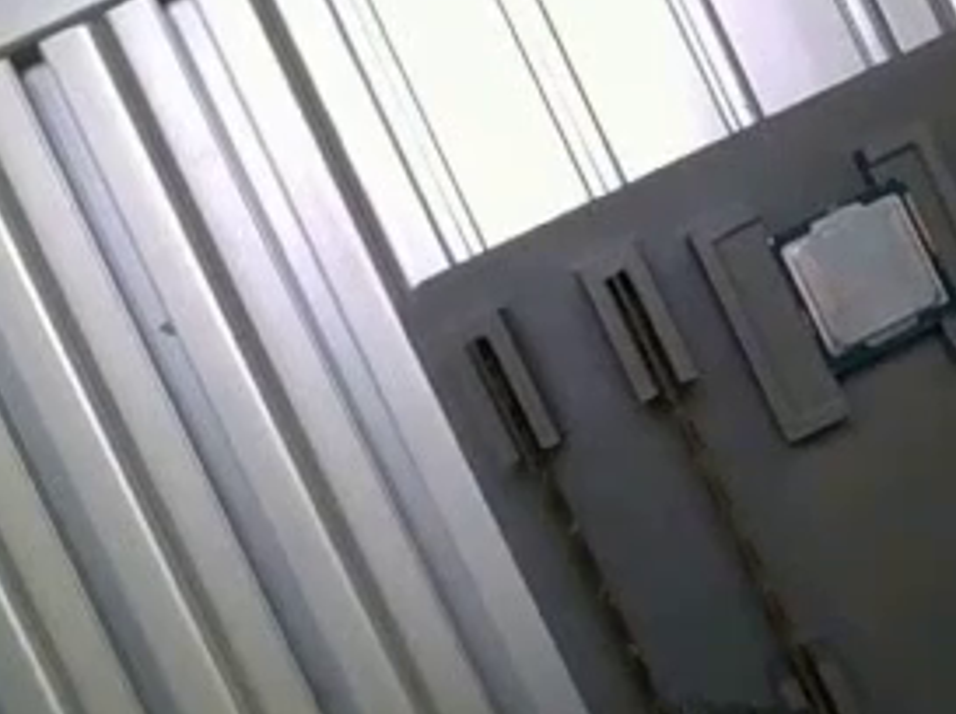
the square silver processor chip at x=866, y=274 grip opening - 3 centimeters
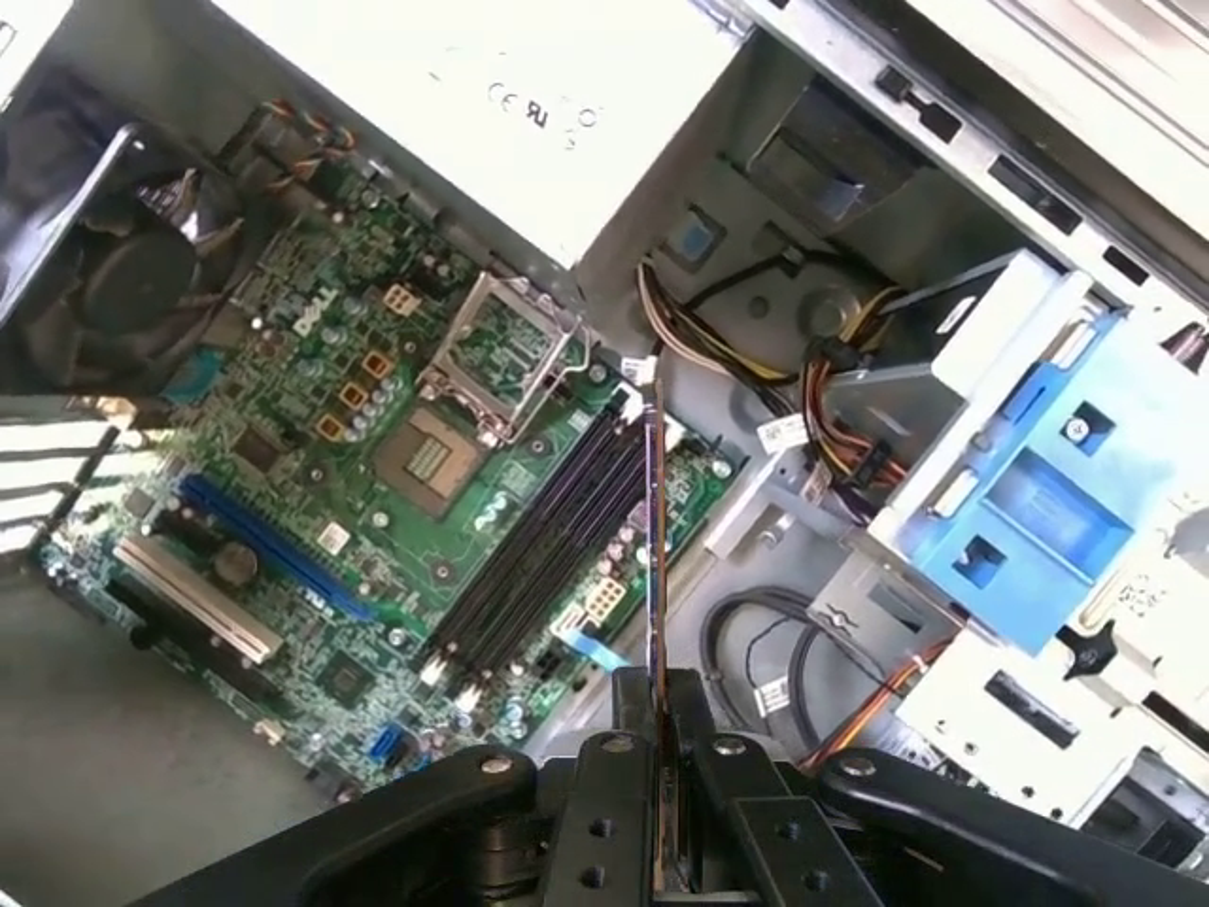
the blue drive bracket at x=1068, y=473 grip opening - 5 centimeters
